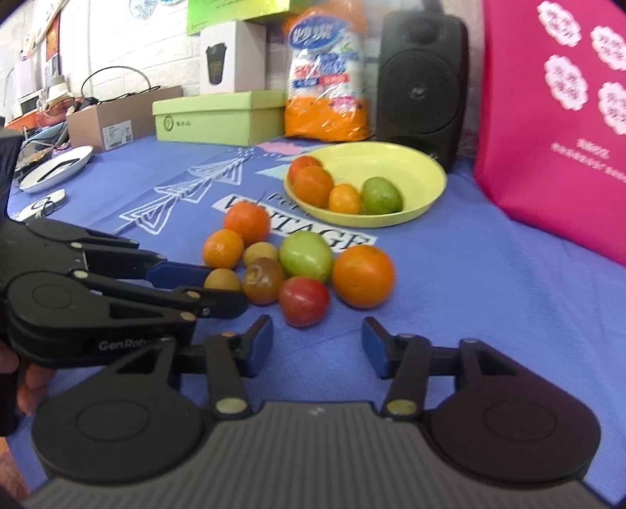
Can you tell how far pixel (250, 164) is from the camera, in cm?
40 centimeters, roughly.

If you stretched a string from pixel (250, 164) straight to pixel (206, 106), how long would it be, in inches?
roughly 7 inches

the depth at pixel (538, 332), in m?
Roughly 0.16 meters.

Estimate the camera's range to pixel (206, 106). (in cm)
I'd estimate 45 centimeters.

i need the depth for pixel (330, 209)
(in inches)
That's 11 inches.

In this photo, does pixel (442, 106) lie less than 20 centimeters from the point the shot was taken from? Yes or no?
no

